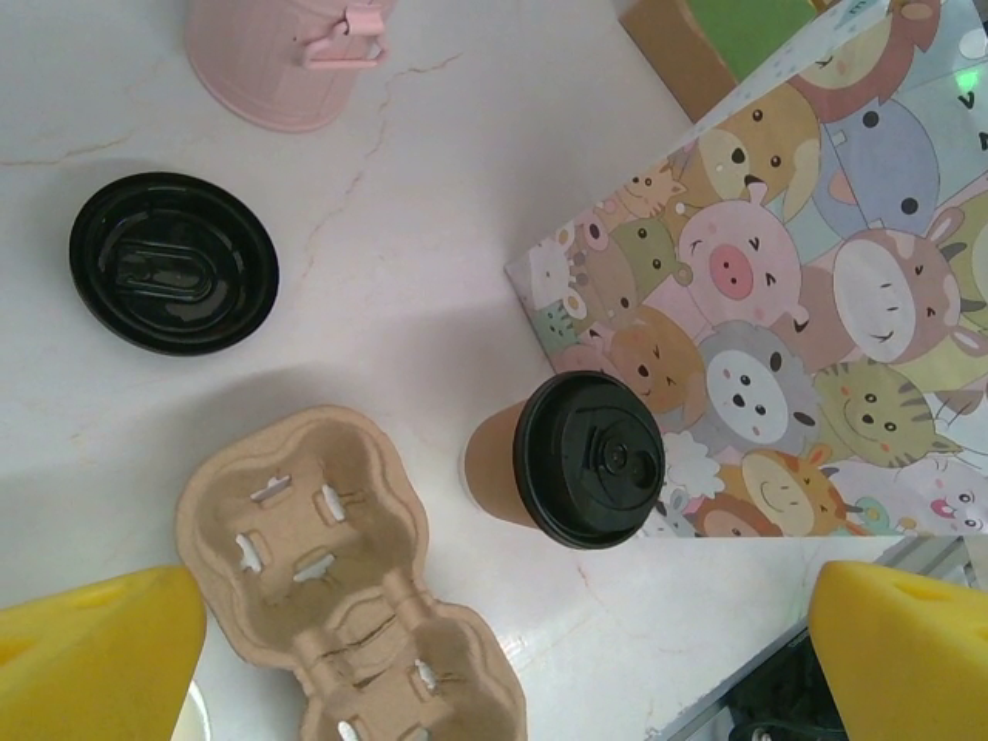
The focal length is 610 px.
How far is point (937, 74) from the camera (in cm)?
19.3
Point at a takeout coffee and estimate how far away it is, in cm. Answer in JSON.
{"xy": [587, 457], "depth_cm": 28.6}
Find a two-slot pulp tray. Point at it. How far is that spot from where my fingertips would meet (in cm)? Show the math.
Where the fingertips would meet: pixel (505, 595), depth ~ 9.4 cm
Two-slot pulp tray: pixel (332, 573), depth ~ 30.3 cm
Ahead = object depth - fingertip depth = 30.3 - 9.4 = 20.9 cm
Right of the fingertips ~ -8.3 cm
Down from the fingertips ~ 6.7 cm
Distance = sqrt(ahead**2 + right**2 + down**2) = sqrt(20.9**2 + (-8.3)**2 + 6.7**2) = 23.5 cm
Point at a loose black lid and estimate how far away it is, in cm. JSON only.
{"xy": [175, 263], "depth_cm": 29.8}
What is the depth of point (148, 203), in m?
0.287
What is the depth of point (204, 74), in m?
0.325
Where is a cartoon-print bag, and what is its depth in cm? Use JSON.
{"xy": [788, 309], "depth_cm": 26.4}
